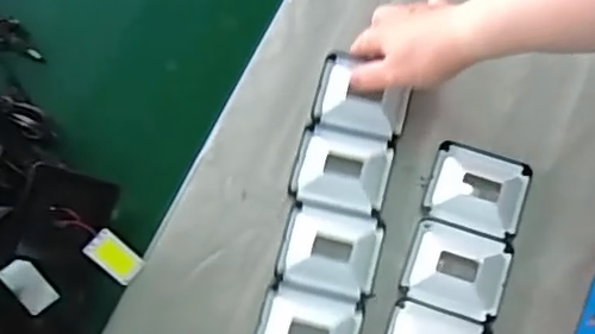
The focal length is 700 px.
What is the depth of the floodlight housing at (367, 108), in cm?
60.3
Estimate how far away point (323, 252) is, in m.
0.55
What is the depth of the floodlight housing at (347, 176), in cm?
58.1
